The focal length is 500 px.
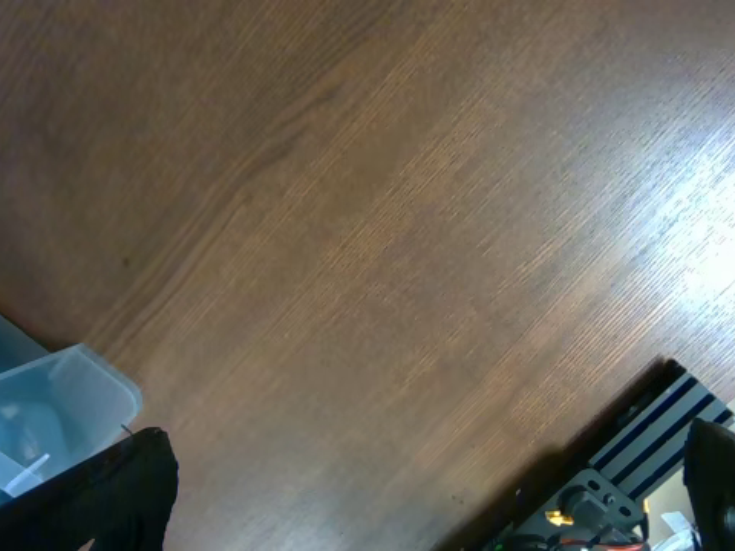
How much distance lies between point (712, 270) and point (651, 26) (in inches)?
7.03

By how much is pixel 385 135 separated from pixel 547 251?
144 mm

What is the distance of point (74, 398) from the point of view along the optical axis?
15.54 inches

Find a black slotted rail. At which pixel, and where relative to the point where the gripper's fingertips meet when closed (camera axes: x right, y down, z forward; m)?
(660, 429), offset (0.216, 0.083, 0.265)

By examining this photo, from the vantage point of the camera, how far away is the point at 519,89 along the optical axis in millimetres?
332

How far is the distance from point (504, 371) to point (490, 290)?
6.7cm

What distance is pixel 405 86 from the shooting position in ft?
1.112

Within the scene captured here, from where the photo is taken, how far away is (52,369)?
15.14 inches

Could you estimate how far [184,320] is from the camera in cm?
39.6

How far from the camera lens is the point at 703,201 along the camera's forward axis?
1.099 feet

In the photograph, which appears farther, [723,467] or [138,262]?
[138,262]

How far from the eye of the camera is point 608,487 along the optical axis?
361 mm

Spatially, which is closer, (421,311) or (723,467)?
(723,467)

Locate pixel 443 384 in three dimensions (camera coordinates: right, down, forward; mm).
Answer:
(60, 86, 388)

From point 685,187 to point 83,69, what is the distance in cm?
43.1

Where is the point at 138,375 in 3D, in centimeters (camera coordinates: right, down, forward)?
(-18.1, 8.0, 41.2)

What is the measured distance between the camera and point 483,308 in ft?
1.215

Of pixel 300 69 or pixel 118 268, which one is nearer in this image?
pixel 300 69
